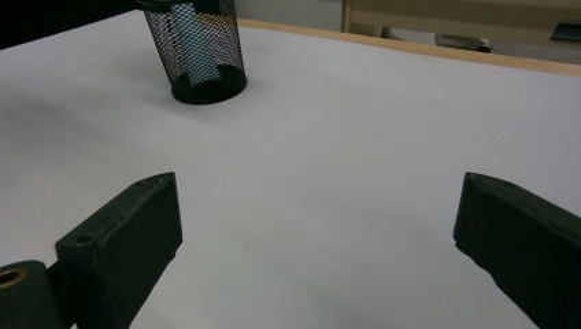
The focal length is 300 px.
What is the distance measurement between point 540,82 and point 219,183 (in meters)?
0.330

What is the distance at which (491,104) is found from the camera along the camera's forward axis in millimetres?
275

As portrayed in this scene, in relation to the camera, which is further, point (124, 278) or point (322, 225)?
point (322, 225)

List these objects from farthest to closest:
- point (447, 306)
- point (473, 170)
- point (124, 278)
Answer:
1. point (473, 170)
2. point (447, 306)
3. point (124, 278)

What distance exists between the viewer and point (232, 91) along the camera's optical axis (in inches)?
12.07

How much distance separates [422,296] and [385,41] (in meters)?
0.410

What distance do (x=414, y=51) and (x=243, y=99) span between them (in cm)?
27.2

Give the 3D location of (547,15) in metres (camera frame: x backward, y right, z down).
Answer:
(-1.053, 0.914, -0.527)

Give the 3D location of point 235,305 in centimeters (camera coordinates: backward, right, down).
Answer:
(-14.9, -2.8, 7.1)

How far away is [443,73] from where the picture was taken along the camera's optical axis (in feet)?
1.072

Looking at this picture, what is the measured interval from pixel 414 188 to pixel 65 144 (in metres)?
0.291

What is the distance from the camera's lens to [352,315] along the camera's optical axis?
0.142 m

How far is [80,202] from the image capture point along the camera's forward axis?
0.208m

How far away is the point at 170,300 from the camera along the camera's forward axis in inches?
5.99

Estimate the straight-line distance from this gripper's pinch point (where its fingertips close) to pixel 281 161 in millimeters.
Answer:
119

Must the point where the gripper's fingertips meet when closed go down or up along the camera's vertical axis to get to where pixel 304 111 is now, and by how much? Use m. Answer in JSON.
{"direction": "up", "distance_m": 0.056}

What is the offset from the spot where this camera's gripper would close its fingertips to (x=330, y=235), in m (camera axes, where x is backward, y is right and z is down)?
(-0.065, 0.016, 0.036)

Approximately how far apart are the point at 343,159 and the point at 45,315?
198 millimetres

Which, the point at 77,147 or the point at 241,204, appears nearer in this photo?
the point at 241,204

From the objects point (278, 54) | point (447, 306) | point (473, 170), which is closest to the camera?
point (447, 306)

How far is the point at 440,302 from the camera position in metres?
0.145

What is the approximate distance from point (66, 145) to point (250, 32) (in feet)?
1.020

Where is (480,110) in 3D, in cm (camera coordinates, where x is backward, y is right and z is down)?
(-26.8, 17.3, -4.9)

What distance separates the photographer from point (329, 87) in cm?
31.6

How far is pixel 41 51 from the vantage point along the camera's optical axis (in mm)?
448

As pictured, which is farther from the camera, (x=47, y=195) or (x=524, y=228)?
(x=47, y=195)

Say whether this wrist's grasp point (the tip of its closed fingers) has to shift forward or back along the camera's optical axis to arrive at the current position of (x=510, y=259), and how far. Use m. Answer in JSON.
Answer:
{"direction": "back", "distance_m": 0.039}
